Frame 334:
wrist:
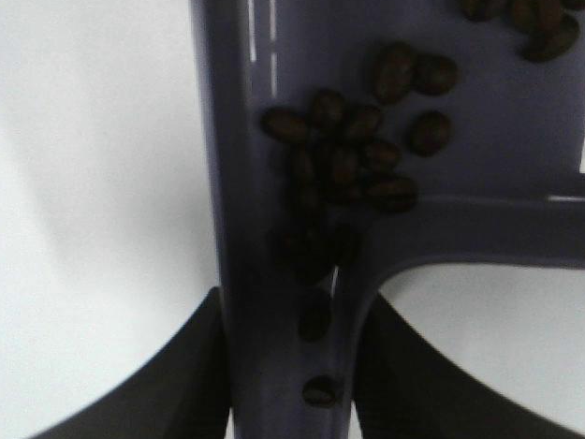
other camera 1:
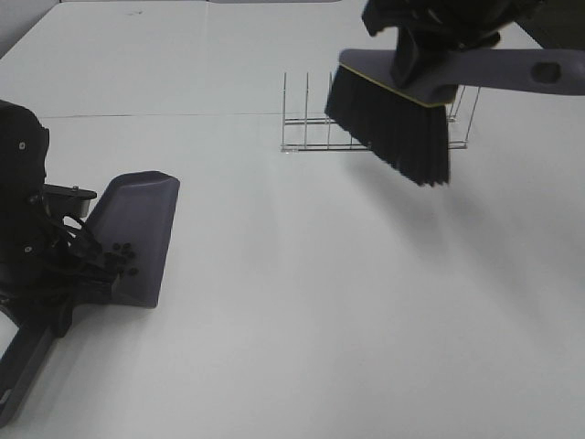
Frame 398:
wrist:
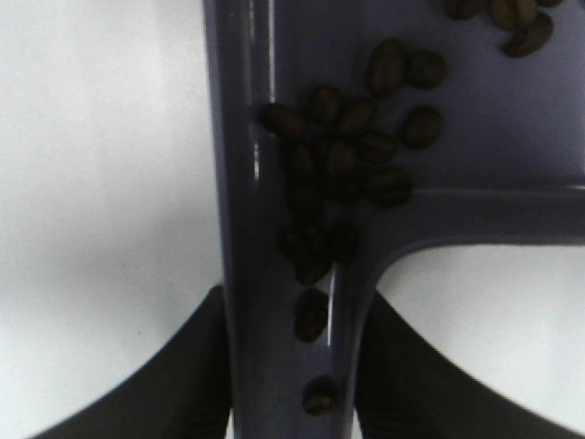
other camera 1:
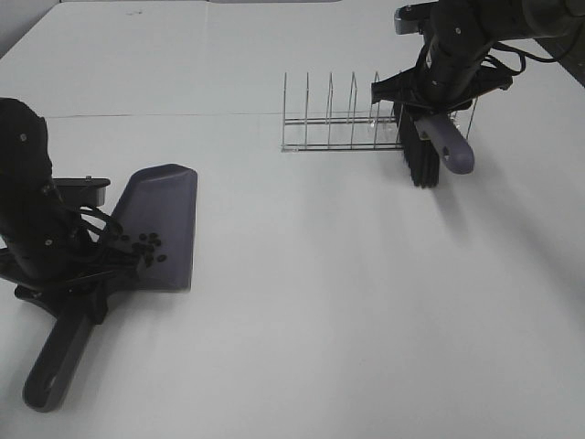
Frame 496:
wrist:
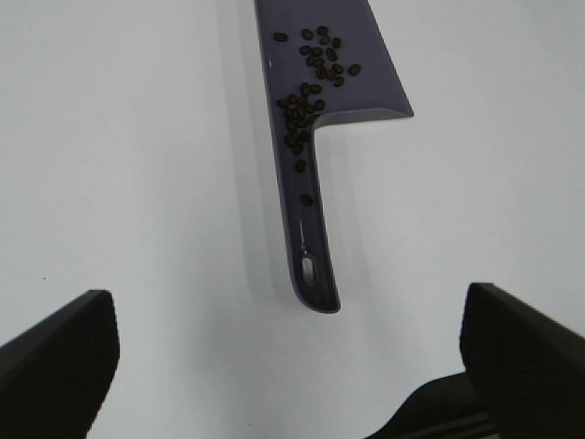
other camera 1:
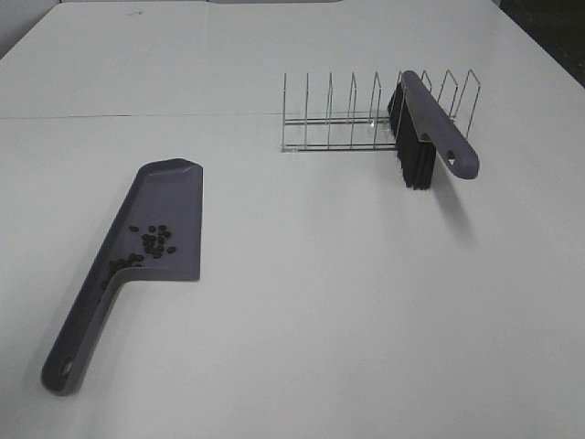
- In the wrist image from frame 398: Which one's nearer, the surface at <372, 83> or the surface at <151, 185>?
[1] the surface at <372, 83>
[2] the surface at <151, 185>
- 1
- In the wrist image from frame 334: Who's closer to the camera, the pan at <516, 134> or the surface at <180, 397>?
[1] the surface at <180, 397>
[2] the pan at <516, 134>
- 1
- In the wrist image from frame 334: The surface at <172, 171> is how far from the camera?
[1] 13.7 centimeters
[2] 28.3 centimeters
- 1
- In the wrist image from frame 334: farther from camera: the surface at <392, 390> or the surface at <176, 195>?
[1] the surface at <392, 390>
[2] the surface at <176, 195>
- 2
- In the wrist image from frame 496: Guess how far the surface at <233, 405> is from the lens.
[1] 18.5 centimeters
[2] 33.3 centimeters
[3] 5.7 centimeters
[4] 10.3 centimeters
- 2
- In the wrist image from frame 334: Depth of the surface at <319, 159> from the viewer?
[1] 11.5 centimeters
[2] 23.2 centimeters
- 1
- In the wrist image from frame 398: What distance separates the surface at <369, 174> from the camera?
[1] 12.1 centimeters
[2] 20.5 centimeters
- 1
